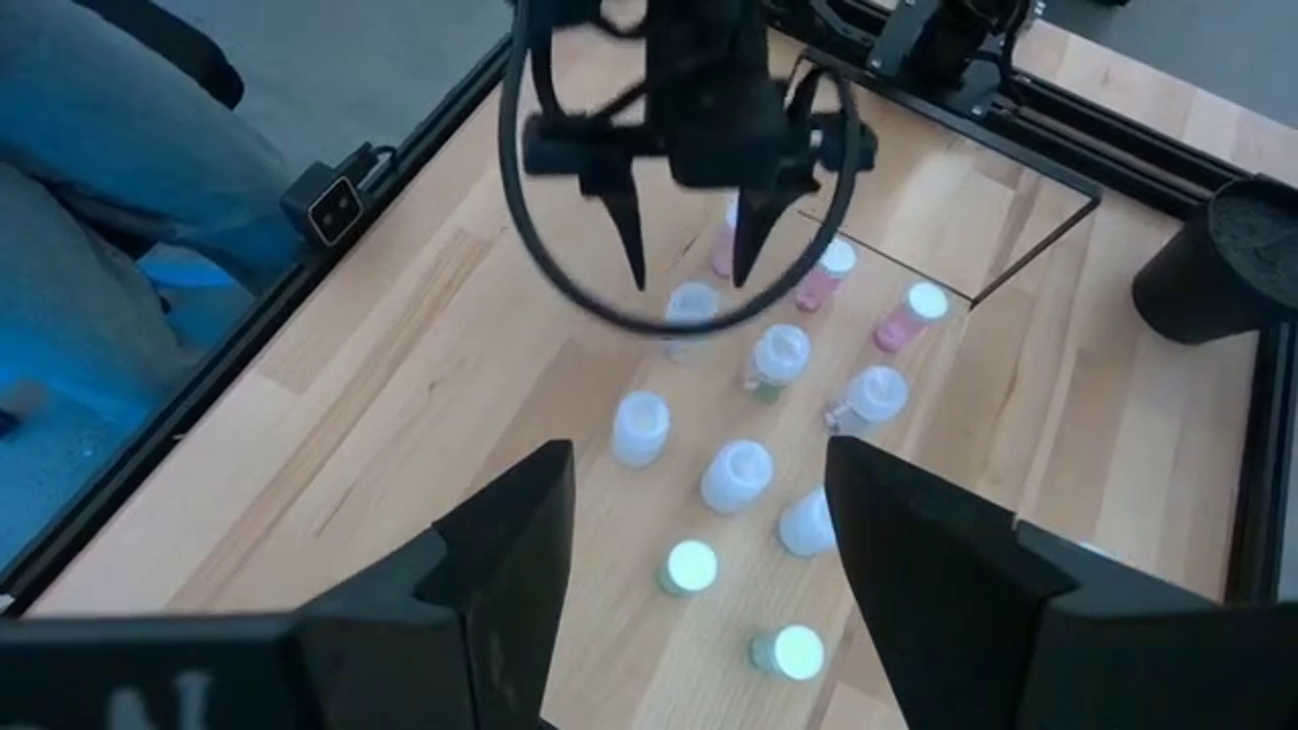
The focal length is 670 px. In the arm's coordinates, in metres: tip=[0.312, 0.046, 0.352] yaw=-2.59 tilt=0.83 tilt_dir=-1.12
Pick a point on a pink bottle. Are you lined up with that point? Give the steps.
Pink bottle: pixel (921, 307)
Spot straight below the gripper: (606, 636)
Offset right in the image ≈ 0.199 m
Offset up in the image ≈ 0.198 m
Image right, in the arm's axes = (cos(yaw), sin(yaw)) = (cos(-2.59), sin(-2.59)) = (-0.852, -0.524)
Image up, in the arm's axes = (-sin(yaw), cos(yaw)) = (0.524, -0.852)
Move = offset right × image right + offset up × image up = 0.199 × (-0.852, -0.524) + 0.198 × (0.524, -0.852) = (-0.066, -0.273) m
Target = tip + move = (0.312, 0.046) + (-0.066, -0.273) = (0.246, -0.227) m
Length of the move = √((-0.066)² + (-0.273)²) = 0.281 m
Lined up (within 0.02 m)? 0.281 ≥ 0.02, so no
